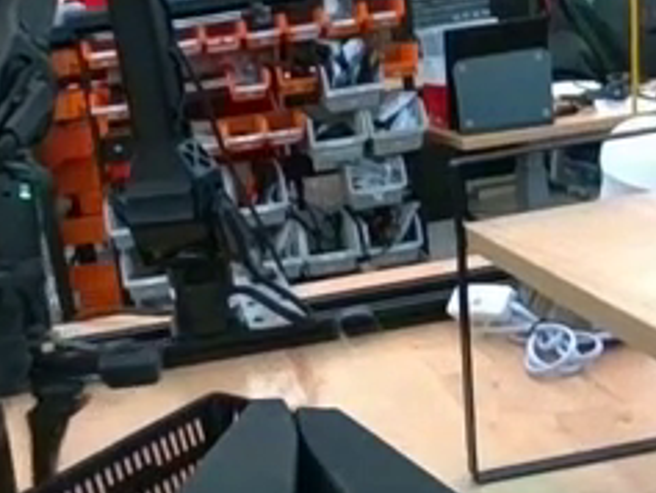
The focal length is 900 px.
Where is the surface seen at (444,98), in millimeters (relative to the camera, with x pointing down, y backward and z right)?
(-400, -2516, 302)

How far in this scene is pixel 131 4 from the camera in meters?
0.671

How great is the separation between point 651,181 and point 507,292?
13.2 centimetres

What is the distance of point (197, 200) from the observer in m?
0.714

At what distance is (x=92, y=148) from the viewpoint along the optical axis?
2606mm

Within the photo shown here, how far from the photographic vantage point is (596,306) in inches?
13.47

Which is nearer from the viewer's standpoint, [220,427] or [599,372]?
[220,427]

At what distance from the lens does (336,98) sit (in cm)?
232.2

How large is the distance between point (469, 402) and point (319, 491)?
17.77 inches

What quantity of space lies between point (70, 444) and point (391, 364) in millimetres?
247

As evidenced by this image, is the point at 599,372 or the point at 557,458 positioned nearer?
the point at 557,458

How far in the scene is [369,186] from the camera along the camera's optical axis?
2384 millimetres

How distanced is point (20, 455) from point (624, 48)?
8.877 ft

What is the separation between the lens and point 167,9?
71.1 centimetres

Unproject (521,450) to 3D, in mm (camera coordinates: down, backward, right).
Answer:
(119, -536, 110)

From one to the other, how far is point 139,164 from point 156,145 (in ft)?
0.068

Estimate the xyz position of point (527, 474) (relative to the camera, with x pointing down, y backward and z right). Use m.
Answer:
(0.126, -0.506, 0.107)

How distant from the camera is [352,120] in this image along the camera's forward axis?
93.06 inches

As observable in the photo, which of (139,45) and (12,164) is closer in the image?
(12,164)

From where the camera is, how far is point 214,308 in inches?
29.38

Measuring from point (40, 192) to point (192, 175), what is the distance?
19.9 centimetres
